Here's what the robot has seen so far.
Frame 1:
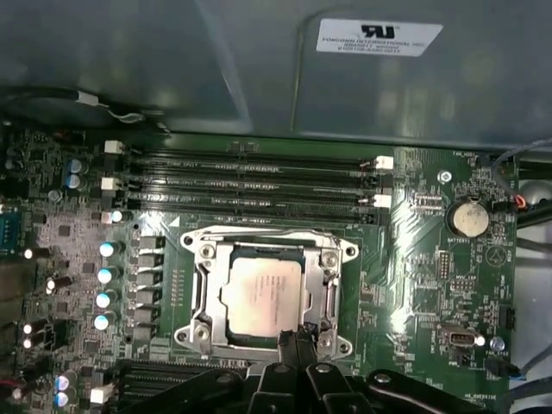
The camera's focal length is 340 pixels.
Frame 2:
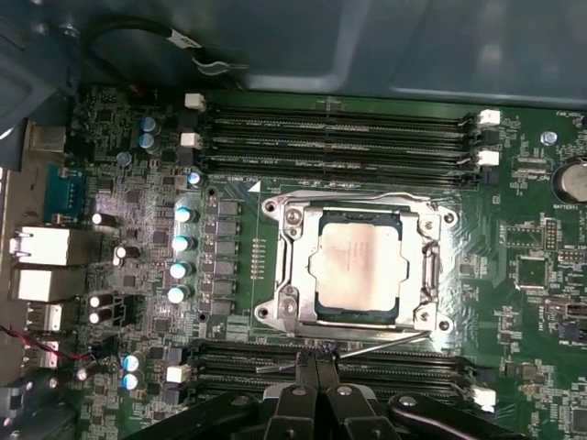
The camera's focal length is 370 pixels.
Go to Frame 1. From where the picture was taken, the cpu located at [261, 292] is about 19.2 cm away.
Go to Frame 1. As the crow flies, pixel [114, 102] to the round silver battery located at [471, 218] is 20.2 cm.
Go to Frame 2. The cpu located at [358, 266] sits 18.5 cm from the camera.
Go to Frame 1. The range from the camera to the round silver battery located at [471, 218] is 19.4 cm.
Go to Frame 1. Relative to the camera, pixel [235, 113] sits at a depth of 16.9 cm.
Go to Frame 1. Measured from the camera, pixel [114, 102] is 16.8 cm away.
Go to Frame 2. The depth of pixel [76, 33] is 14.9 cm.
